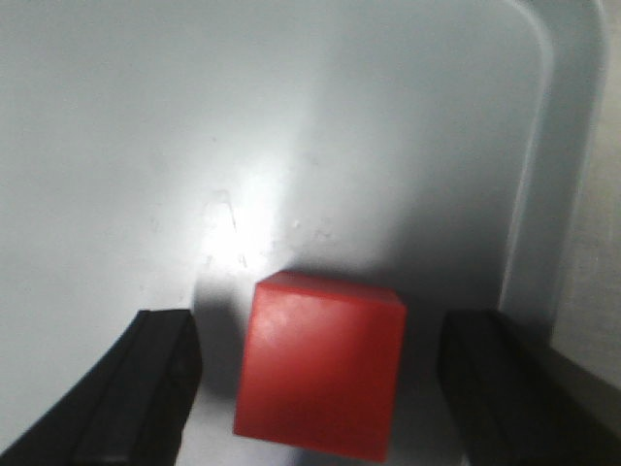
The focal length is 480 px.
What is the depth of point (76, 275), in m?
0.166
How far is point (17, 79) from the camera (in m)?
0.168
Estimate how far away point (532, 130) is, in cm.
15.3
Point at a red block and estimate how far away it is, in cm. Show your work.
Position in the image: (324, 339)
Opposite edges: (245, 352), (395, 377)
Apparent size = sqrt((395 - 245)^2 + (377 - 352)^2) = 152 px
Real size: about 3.6 cm
Distance from the camera = focal length * real size / apparent size = 480 * 3.6 / 152 = 11.4 cm
